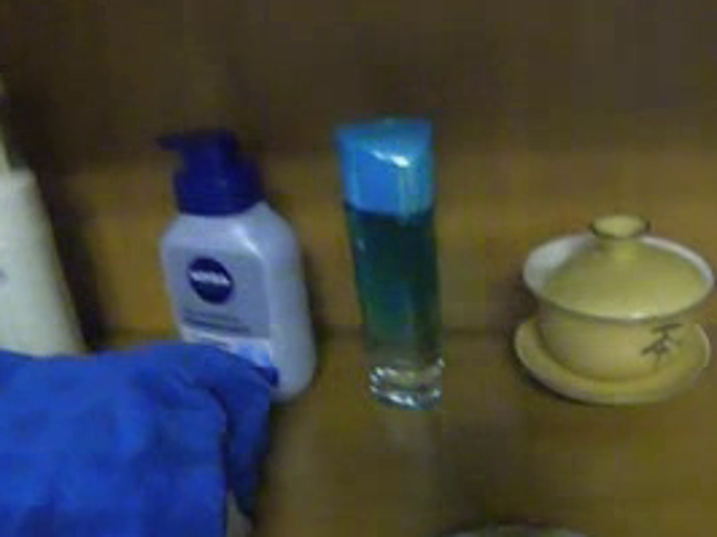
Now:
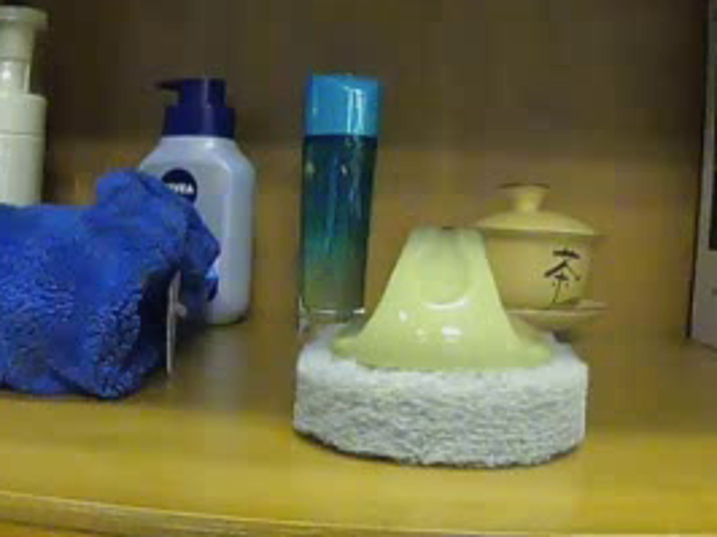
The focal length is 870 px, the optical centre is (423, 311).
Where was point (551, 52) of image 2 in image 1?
[647, 13]
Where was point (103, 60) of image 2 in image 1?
[88, 68]
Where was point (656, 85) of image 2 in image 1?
out of view
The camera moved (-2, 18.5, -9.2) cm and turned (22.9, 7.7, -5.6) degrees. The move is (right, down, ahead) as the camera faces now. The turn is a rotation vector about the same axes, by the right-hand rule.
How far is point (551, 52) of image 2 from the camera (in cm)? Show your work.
Same point in image 1: (647, 13)
Lens distortion: too large to triangulate
Depth ≈ 49.2 cm
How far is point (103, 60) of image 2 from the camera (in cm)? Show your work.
Same point in image 1: (88, 68)
Lens distortion: too large to triangulate
Depth ≈ 50.2 cm
